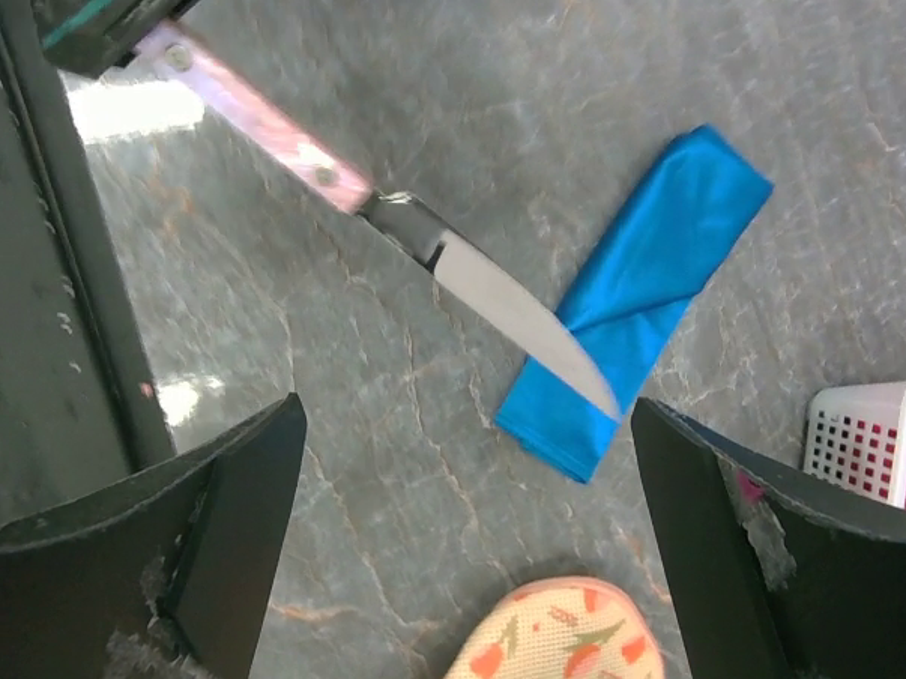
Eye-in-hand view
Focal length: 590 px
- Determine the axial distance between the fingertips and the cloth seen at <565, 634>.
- Approximately 0.015 m.
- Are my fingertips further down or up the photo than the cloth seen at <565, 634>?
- Up.
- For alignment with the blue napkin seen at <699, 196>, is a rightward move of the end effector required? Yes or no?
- Yes.
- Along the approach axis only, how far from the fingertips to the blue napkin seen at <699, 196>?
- Approximately 0.251 m.
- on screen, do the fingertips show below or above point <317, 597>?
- Above.
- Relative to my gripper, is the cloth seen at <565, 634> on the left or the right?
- Right.
